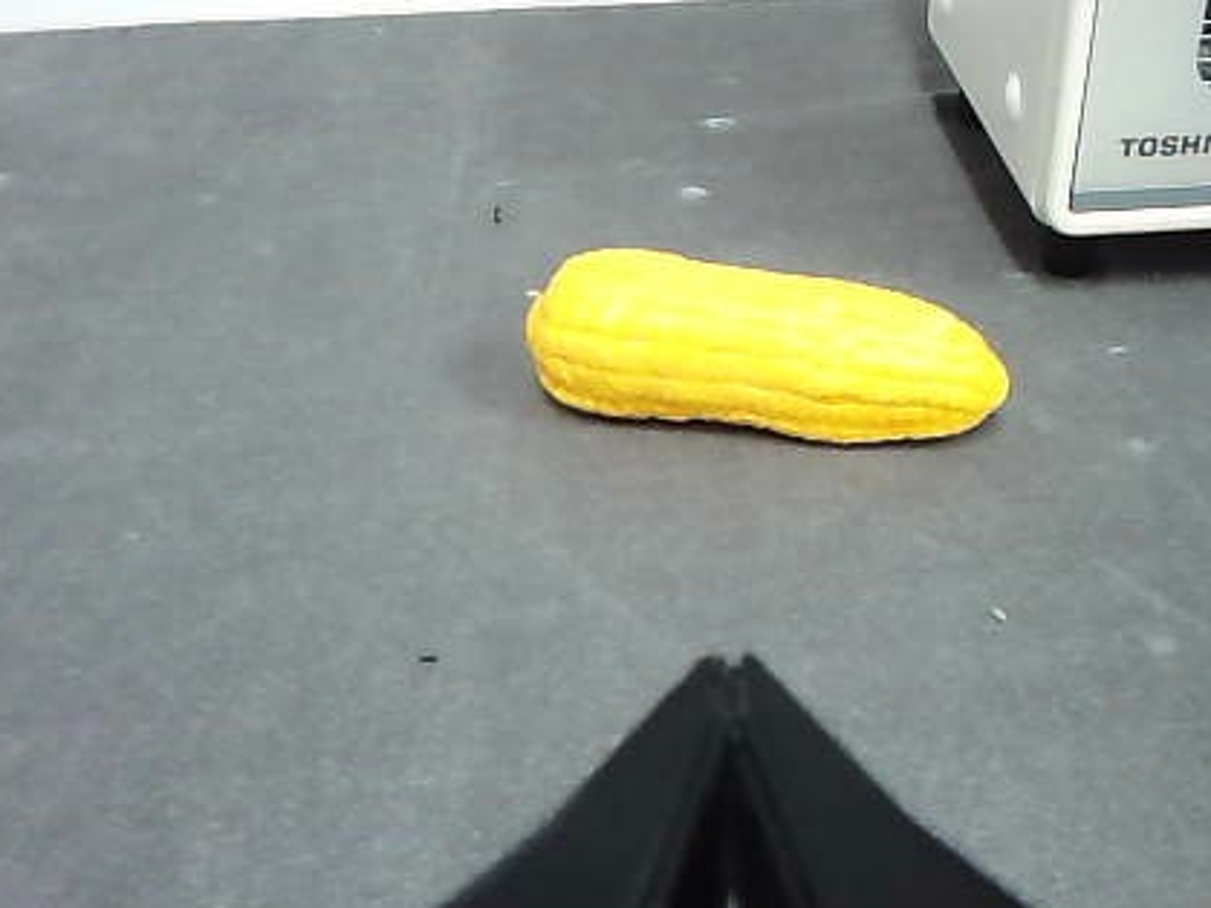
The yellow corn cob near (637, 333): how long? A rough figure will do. 13 centimeters.
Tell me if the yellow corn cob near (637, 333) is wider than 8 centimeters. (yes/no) No.
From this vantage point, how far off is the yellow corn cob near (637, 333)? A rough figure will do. 36 centimeters.
